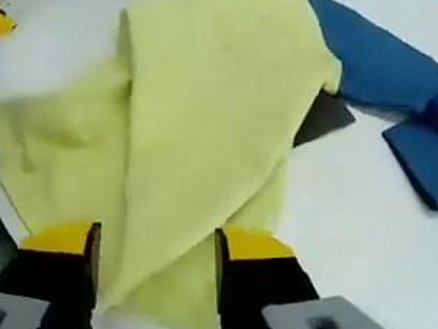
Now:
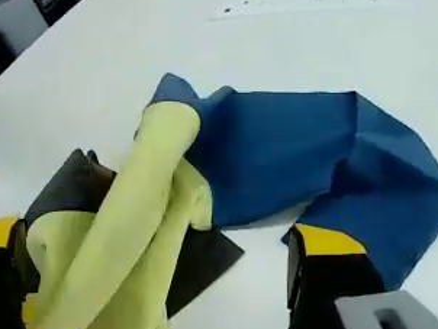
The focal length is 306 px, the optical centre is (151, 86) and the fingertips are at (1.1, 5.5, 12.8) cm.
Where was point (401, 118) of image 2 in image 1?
out of view
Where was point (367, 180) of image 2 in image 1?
out of view
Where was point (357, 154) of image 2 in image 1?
out of view
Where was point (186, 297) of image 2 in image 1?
[307, 138]
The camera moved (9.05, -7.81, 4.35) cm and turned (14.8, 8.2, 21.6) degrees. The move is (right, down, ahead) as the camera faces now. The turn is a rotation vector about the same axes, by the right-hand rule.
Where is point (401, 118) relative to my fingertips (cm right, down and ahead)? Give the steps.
In image 1: out of view, so can't triangulate
Estimated depth ≈ 19.7 cm
Right of the camera ≈ 21.4 cm
Down from the camera ≈ 2.7 cm
From the fingertips = (right, down, depth) - fingertips = (21.4, 2.7, 19.7) - (1.1, 5.5, 12.8) = (20.3, -2.8, 6.9) cm
Would closing now pinch that exact spot? no
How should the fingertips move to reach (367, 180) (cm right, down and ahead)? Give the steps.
In image 1: out of view, so can't triangulate
Estimated depth ≈ 15.9 cm
Right of the camera ≈ 14.3 cm
Down from the camera ≈ 6.2 cm
From the fingertips = (right, down, depth) - fingertips = (14.3, 6.2, 15.9) - (1.1, 5.5, 12.8) = (13.2, 0.7, 3.1) cm
Would closing now pinch that exact spot? no
